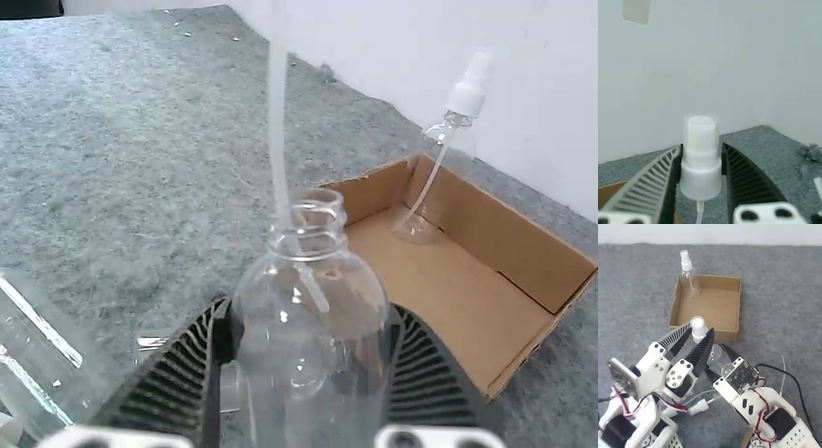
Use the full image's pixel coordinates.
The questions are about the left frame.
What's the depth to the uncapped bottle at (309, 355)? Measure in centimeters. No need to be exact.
Depth: 11 centimeters.
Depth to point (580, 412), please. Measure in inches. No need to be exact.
The depth is 10 inches.
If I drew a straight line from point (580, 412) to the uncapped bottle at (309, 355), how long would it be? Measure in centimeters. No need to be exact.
I'd say 23 centimeters.
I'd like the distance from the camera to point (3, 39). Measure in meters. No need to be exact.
I'd estimate 0.48 meters.
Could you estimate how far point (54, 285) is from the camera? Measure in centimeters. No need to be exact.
Depth: 25 centimeters.
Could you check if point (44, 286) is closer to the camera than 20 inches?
yes
